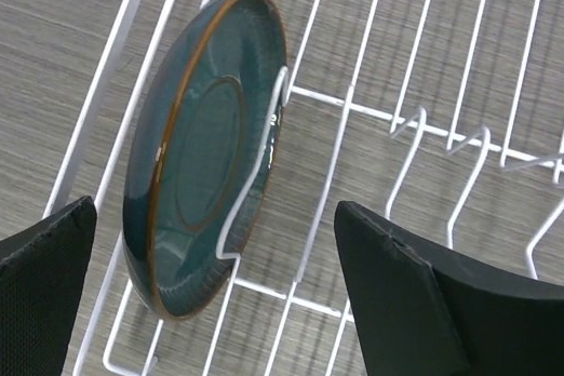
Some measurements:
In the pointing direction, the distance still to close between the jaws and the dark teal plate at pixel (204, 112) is 1.7 in.
